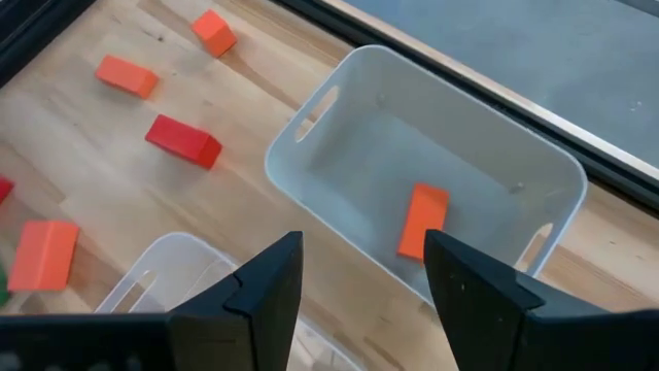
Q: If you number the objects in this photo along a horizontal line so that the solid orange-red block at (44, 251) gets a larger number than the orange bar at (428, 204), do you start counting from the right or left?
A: Right
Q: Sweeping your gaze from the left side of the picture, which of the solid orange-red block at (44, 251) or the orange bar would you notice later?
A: The orange bar
